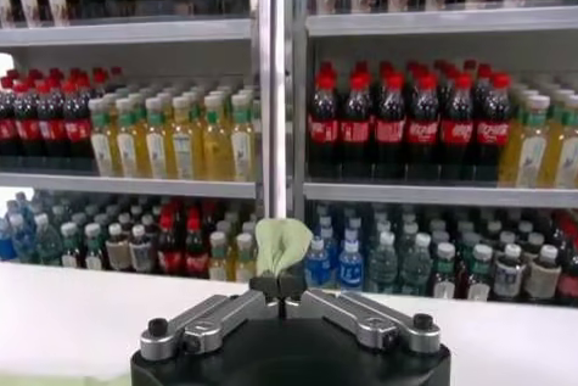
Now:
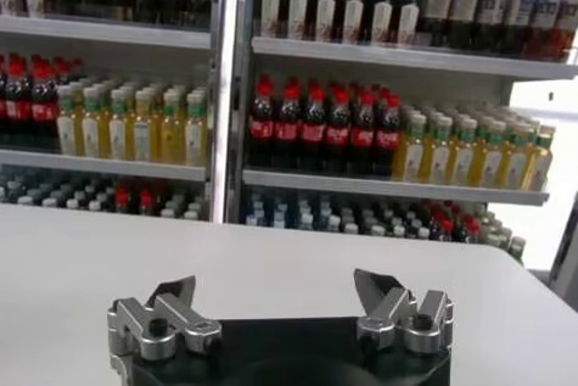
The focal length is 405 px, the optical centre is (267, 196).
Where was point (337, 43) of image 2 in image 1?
[417, 11]
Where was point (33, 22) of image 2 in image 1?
[59, 31]
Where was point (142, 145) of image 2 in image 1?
[185, 160]
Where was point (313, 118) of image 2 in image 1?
[389, 112]
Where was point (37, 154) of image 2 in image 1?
[74, 177]
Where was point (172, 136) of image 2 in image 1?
[218, 148]
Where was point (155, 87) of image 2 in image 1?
[197, 90]
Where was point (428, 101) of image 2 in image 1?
[545, 75]
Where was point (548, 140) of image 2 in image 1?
out of view
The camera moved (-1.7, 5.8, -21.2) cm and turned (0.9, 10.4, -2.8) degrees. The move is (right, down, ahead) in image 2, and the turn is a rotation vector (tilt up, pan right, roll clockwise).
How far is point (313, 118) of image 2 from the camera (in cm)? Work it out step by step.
In image 1: (389, 112)
Lens distortion: small
With the camera's turn undone = (389, 112) rotated by (-0.9, -10.4, 2.8) degrees = (316, 126)
Shift in y = 126 - 118 = 8 px, too small to triangulate
Estimated depth: about 111.1 cm
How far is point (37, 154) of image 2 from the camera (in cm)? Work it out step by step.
In image 1: (74, 177)
Lens distortion: small
With the camera's turn undone = (74, 177) rotated by (-0.9, -10.4, 2.8) degrees = (-24, 169)
Shift in x = -24 - 37 = -61 px
Pixels from centre = -24 - 267 = -291 px
Depth = (focal length * move right - pixels from centre * move ahead) / shift = (405 * (-1.7) - (-291) * (-21.2)) / (-61) = (-688.5 - 6169.2) / (-61) = -6857.7 / (-61) = 112.4 cm
